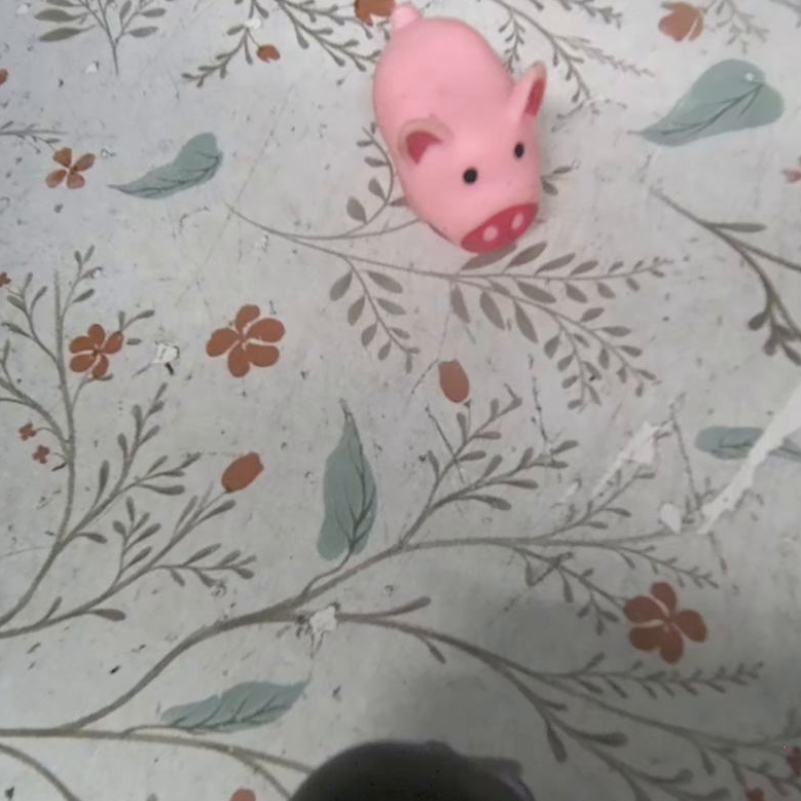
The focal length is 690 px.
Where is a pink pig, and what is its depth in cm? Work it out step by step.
Location: (454, 111)
Endpoints: (379, 126), (537, 132)
Span in pixels = √((537 - 379)² + (132 - 126)²) = 158 px
True span ≈ 3.3 cm
Depth = focal length × true span / span in pixels = 690 × 3.3 / 158 = 14.4 cm
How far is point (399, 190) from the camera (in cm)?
16.5
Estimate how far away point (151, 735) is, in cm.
13.6
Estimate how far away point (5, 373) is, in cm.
16.1
